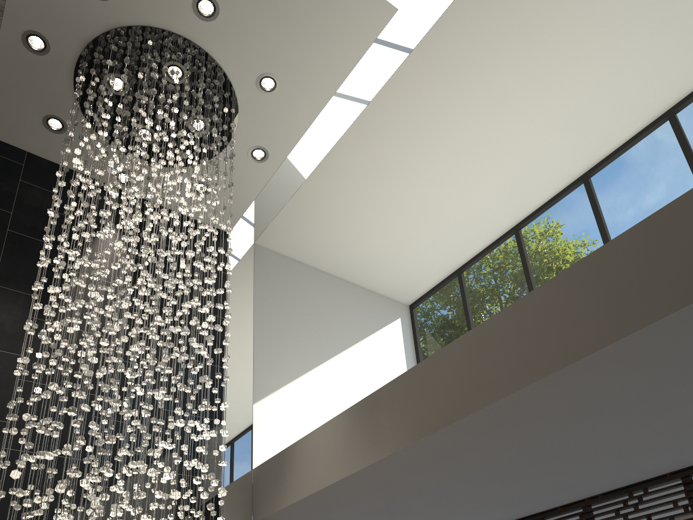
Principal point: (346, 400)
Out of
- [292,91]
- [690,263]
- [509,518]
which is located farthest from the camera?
[509,518]

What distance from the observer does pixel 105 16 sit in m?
4.22

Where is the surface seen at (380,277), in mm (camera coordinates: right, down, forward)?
(419, -1500, 7161)

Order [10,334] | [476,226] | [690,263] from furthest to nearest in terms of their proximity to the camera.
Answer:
[476,226] > [10,334] > [690,263]

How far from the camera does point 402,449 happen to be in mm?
3685

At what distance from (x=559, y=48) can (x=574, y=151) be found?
1137 mm

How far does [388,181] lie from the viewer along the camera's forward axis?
579 centimetres

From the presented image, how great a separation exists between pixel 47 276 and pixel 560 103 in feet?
15.2

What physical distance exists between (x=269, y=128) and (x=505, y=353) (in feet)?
10.9

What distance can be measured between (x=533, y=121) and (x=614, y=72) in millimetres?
708

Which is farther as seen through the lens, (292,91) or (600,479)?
(292,91)

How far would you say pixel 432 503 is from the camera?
192 inches

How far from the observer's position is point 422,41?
4.54 meters

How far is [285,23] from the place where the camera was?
14.3 feet

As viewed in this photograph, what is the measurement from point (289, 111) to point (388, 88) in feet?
2.84

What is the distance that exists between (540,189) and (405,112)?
1.77 metres

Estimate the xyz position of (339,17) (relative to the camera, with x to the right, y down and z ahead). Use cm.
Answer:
(-5, -284, 433)

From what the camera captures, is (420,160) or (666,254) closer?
(666,254)

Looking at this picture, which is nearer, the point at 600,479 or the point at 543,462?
the point at 543,462

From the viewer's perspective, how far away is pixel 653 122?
5341 mm

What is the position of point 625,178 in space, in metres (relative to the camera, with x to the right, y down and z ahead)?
(2.62, -2.08, 5.48)

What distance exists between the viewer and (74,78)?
182 inches

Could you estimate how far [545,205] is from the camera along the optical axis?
6185 mm
